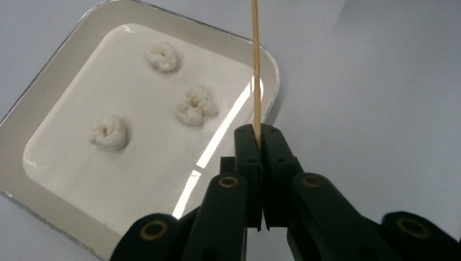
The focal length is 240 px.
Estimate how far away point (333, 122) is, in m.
0.152
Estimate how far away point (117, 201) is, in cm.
14.6
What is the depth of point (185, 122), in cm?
15.2
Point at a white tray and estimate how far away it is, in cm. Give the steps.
Location: (90, 188)
Edge pixels: (58, 226), (196, 22)
Span in pixels = √((196 - 58)² + (226 - 22)²) = 246 px
True span ≈ 15.0 cm
Distance from the camera = focal length × true span / span in pixels = 240 × 15.0 / 246 = 14.6 cm
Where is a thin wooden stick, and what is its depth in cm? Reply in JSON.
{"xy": [257, 137], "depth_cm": 9.7}
